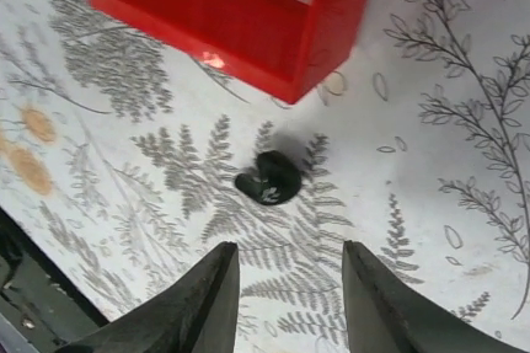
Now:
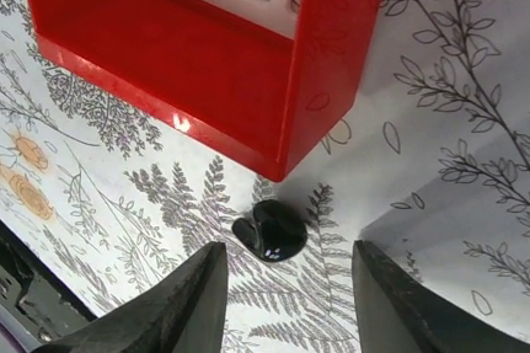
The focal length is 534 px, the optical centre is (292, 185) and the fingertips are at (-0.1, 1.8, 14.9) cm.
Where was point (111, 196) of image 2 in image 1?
[116, 163]
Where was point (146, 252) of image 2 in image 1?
[145, 219]
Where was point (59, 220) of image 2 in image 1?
[58, 194]
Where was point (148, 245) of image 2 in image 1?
[147, 212]
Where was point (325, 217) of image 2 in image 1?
[318, 166]
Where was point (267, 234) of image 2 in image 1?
[270, 176]
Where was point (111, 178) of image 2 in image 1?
[118, 145]
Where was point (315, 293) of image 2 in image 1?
[305, 244]
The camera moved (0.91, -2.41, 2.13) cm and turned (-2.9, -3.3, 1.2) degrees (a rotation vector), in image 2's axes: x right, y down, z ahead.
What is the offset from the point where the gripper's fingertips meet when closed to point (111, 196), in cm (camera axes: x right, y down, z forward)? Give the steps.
Same point in image 1: (116, 163)
Lens distortion: small
With the camera's turn undone = (116, 163) rotated by (2.9, 3.3, -1.2) degrees = (148, 140)
Parallax in y = 140 - 196 = -56 px
Pixels from centre = 140 - 185 = -45 px
Depth = (focal length · move down - pixels from centre · move ahead) / parallax = (534 · (-2.41) - (-45) · 2.13) / (-56) = (-1286.94 - (-95.85)) / (-56) = -1191.09 / (-56) = 21.3 cm
Right of the camera = (x - centre x) · depth / focal length = (111 - 292) · 21.3 / 534 = -7.2 cm
Down from the camera = (y - centre y) · depth / focal length = (196 - 185) · 21.3 / 534 = 0.4 cm
From the fingertips = (right, down, depth) - fingertips = (-7.2, 0.4, 21.3) - (-0.1, 1.8, 14.9) = (-7.1, -1.4, 6.4) cm
Is that point where the fingertips would close? no
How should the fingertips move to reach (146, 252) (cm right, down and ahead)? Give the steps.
Same point in image 1: (145, 219)
Lens distortion: small
With the camera's turn undone = (145, 219) rotated by (2.9, 3.3, -1.2) degrees = (178, 194)
Parallax in y = 194 - 252 = -58 px
Pixels from centre = 194 - 185 = 9 px
Depth = (focal length · move down - pixels from centre · move ahead) / parallax = (534 · (-2.41) - 9 · 2.13) / (-58) = (-1286.94 - 19.17) / (-58) = -1306.11 / (-58) = 22.5 cm
Right of the camera = (x - centre x) · depth / focal length = (146 - 292) · 22.5 / 534 = -6.2 cm
Down from the camera = (y - centre y) · depth / focal length = (252 - 185) · 22.5 / 534 = 2.8 cm
From the fingertips = (right, down, depth) - fingertips = (-6.2, 2.8, 22.5) - (-0.1, 1.8, 14.9) = (-6.1, 1.0, 7.6) cm
Is that point where the fingertips would close? no
